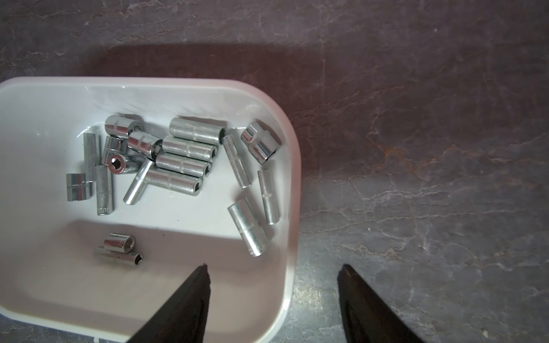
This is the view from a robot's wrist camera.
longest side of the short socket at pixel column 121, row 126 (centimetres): 3.1
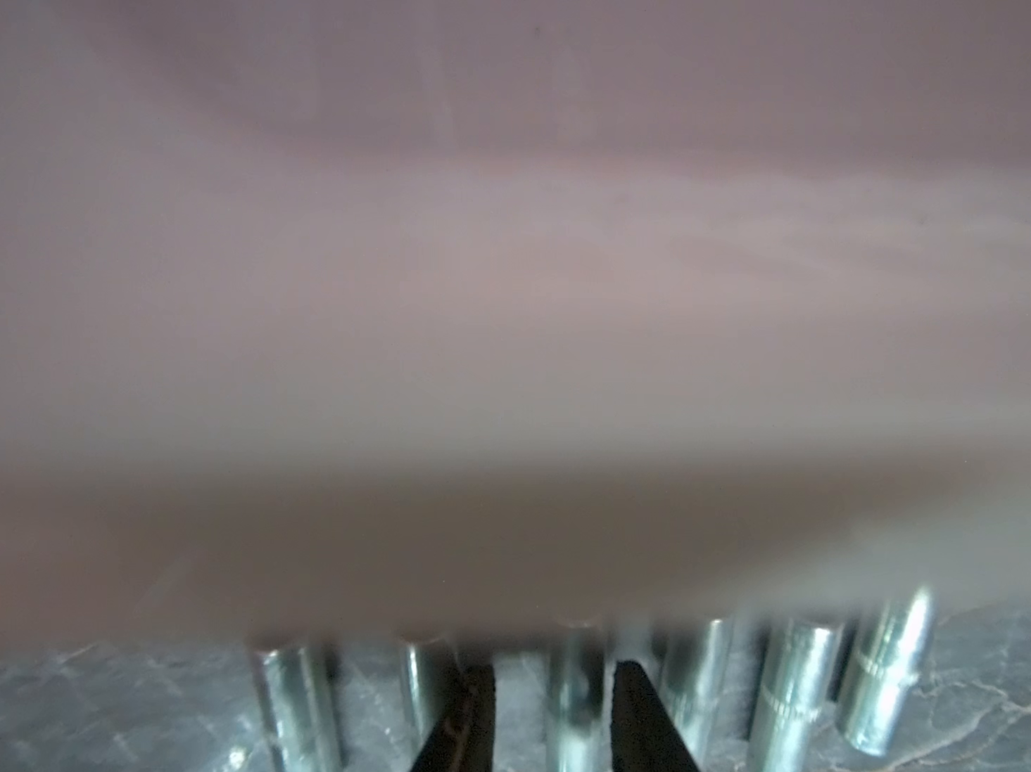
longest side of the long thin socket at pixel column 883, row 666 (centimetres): 3.5
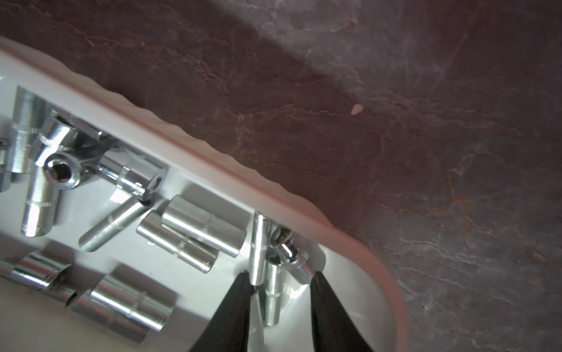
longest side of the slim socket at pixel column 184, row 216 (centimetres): 5.0
